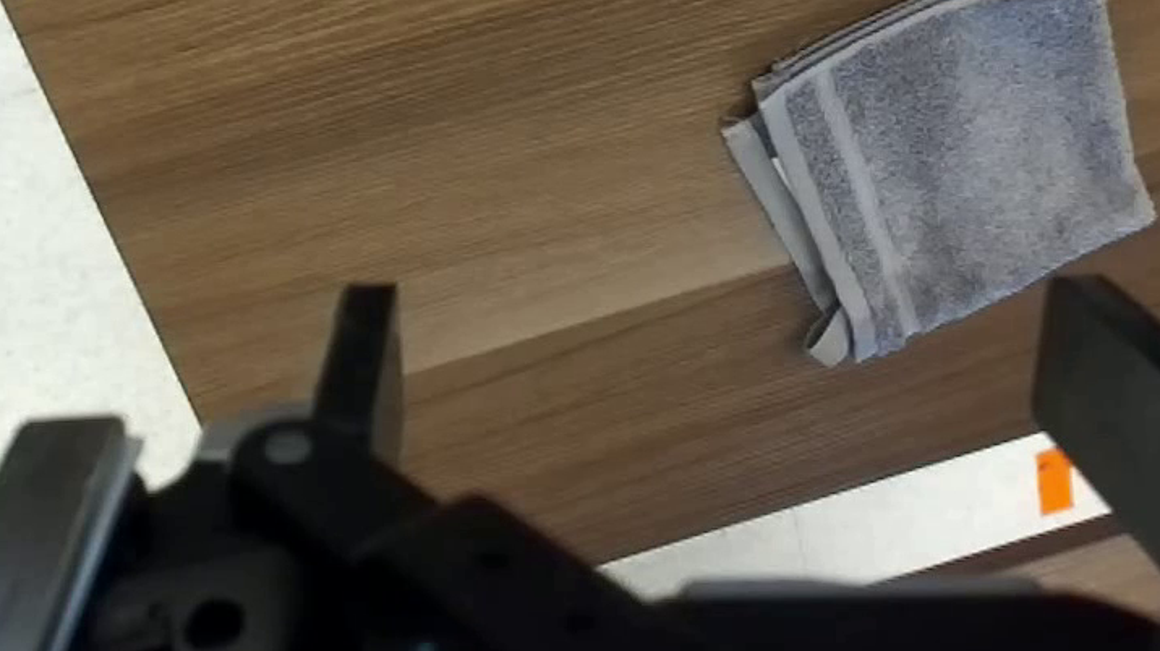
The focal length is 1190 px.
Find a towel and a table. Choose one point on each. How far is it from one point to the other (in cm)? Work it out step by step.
Towel: pixel (969, 131), depth ≈ 61.8 cm
Table: pixel (459, 44), depth ≈ 56.7 cm
Offset across the image ≈ 26.5 cm
Depth offset = 61.8 - 56.7 = 5.1 cm
Straight-line distance = √(offset across the image² + depth offset²) = √(26.5² + 5.1²) = 27.0 cm
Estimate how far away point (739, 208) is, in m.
0.628
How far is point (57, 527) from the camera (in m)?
0.100
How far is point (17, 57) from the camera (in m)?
1.201
